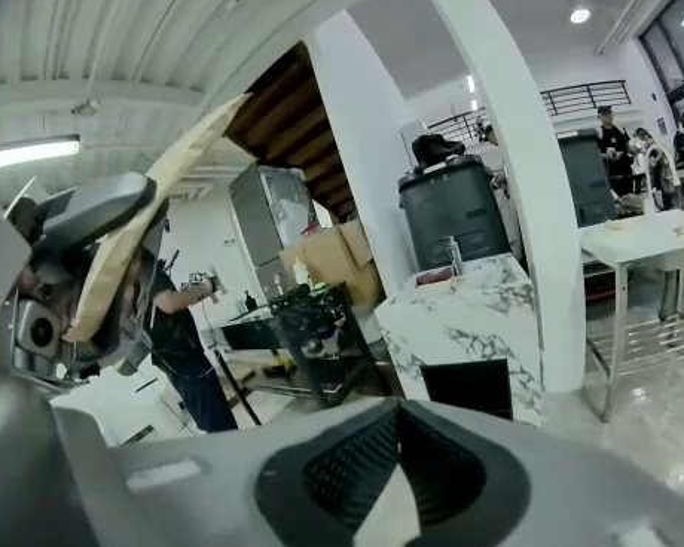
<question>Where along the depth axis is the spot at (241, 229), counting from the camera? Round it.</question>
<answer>2.2 m</answer>
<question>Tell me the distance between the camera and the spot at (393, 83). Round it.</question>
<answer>2.9 m</answer>
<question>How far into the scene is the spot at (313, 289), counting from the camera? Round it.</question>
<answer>1.4 m</answer>
